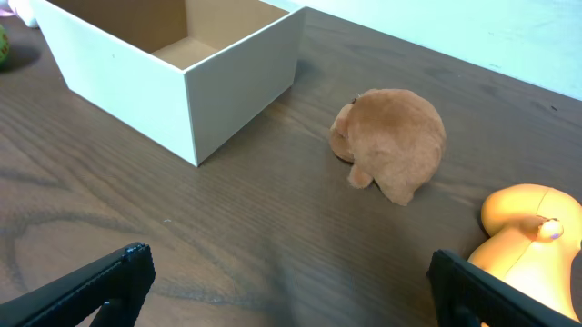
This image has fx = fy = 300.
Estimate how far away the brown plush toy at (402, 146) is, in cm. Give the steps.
Actual size ≈ 9.7 cm
Edges: (336, 120), (439, 161)
Size in pixels = √((439 - 336)² + (161 - 120)²) = 111 px
Distance from the camera = focal length · actual size / size in pixels = 300 · 9.7 / 111 = 26.2 cm
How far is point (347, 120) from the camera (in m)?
0.272
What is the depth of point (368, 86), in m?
0.419
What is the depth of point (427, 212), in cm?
28.3
